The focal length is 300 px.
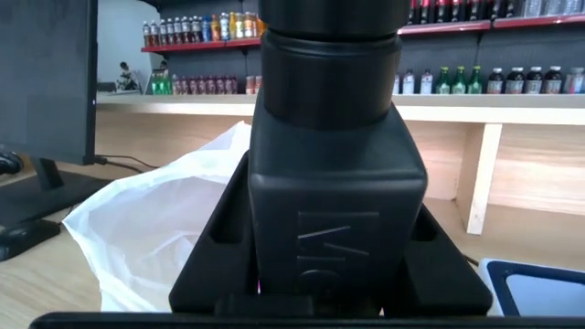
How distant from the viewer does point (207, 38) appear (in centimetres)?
217.0

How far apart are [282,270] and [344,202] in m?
0.03

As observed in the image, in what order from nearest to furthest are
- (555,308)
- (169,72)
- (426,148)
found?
(555,308) < (426,148) < (169,72)

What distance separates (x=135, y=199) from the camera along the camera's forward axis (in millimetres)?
336

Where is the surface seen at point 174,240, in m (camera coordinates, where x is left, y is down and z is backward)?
(0.146, 0.094, -0.370)

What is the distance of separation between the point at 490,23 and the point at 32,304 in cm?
209.0

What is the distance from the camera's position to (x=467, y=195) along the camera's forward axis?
43.0 cm

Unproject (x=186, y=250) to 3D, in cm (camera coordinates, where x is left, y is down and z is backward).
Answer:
(13.5, 11.0, -38.0)

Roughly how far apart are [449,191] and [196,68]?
7.686 ft

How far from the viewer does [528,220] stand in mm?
453

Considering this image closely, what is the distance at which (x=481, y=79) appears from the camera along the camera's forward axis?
174.8 centimetres

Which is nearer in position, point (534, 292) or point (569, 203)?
point (534, 292)

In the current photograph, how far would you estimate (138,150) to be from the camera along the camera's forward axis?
2.364 feet

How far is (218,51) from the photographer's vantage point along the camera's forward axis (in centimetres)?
230.8

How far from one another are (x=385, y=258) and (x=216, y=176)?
0.34 meters

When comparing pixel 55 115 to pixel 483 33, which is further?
pixel 483 33

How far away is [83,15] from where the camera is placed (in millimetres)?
428

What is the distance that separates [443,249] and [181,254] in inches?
13.94

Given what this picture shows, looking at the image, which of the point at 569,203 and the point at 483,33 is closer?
the point at 569,203

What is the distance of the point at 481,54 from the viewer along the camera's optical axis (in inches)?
68.87

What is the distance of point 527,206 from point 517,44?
1.68m

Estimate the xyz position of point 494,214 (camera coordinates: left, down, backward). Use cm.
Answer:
(-31.9, 7.8, -46.9)

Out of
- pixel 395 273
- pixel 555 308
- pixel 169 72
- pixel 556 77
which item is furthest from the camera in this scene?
pixel 169 72
